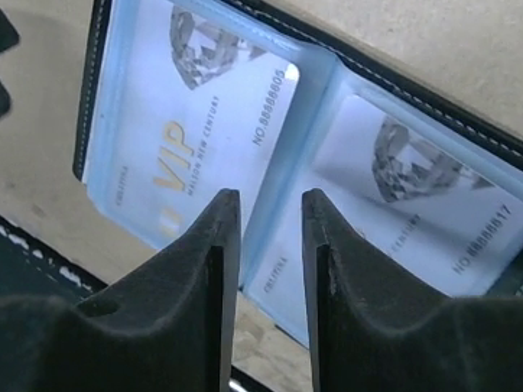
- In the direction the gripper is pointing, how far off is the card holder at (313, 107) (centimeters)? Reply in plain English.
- The fingertips would draw level with the card holder at (313, 107) after a forward move of 2.2 centimeters.
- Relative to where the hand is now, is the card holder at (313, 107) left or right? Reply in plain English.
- In the photo, the card holder at (313, 107) is found to the right of the gripper.
